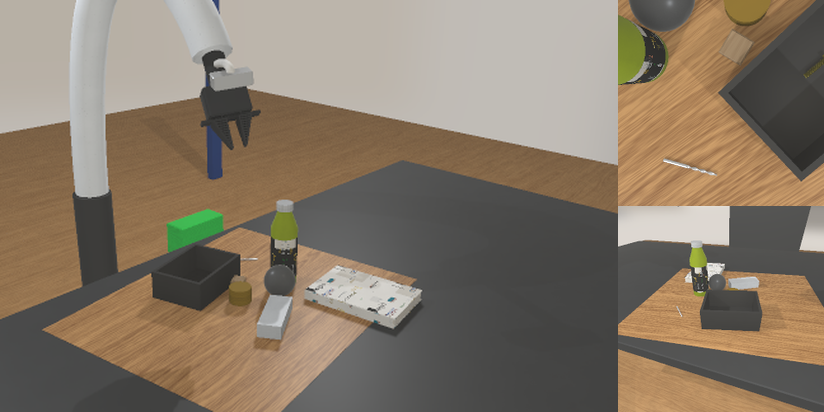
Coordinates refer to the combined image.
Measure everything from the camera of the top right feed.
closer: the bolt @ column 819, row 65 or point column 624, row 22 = point column 624, row 22
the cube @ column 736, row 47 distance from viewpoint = 13 inches
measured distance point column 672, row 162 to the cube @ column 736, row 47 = 5 inches
